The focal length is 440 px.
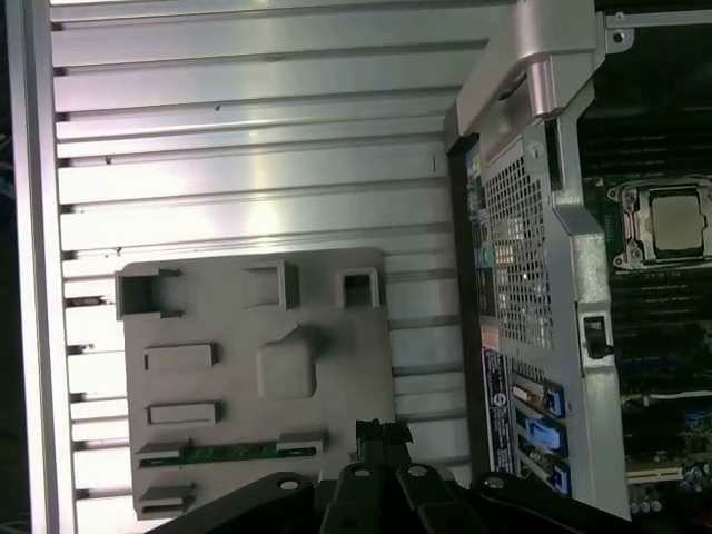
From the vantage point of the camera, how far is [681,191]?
1.177ft

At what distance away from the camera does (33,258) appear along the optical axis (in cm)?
36.6

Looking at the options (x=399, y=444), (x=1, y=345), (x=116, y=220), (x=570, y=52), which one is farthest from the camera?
(x=1, y=345)

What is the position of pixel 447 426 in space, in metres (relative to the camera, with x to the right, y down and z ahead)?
(0.077, 0.130, 0.369)

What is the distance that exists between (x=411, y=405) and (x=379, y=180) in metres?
0.19

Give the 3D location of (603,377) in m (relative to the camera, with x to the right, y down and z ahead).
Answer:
(0.116, 0.049, 0.204)

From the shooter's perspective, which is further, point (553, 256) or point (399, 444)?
point (553, 256)

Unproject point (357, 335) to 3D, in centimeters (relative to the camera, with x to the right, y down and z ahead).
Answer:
(0.1, 5.2, 36.4)

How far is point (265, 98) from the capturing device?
376 millimetres

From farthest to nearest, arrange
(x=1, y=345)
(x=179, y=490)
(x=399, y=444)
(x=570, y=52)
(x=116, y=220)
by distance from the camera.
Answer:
1. (x=1, y=345)
2. (x=116, y=220)
3. (x=179, y=490)
4. (x=570, y=52)
5. (x=399, y=444)

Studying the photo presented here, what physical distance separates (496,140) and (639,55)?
0.292 feet

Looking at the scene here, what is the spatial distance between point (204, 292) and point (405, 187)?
0.622 ft

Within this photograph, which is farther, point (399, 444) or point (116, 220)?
point (116, 220)

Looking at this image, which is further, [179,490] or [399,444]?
[179,490]

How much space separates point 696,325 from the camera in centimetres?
35.9

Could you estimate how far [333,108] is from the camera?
377 millimetres

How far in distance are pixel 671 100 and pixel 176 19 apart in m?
0.41

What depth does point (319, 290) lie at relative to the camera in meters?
0.36

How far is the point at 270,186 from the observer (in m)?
0.37

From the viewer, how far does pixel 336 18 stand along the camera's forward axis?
38.0 cm

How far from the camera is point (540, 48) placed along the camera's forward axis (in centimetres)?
21.2

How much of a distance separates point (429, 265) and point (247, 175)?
0.566ft

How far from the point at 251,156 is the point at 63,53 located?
18.4 centimetres
